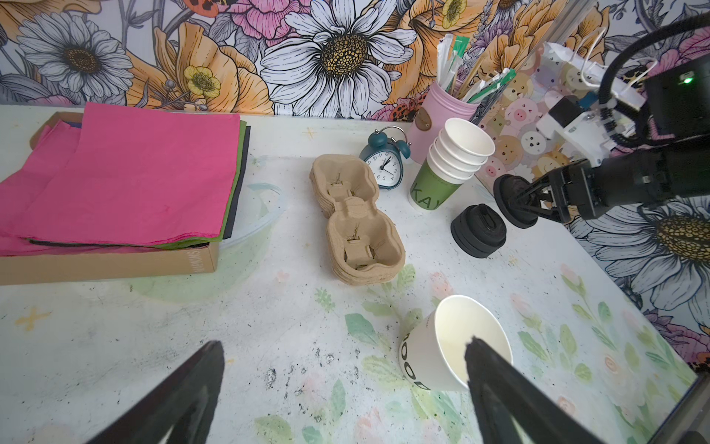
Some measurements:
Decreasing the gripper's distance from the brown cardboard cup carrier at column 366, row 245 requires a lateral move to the right.
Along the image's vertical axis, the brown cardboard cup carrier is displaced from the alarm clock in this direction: down.
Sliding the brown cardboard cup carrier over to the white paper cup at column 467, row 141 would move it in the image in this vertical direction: up.
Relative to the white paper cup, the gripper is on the left.
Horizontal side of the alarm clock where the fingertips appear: left
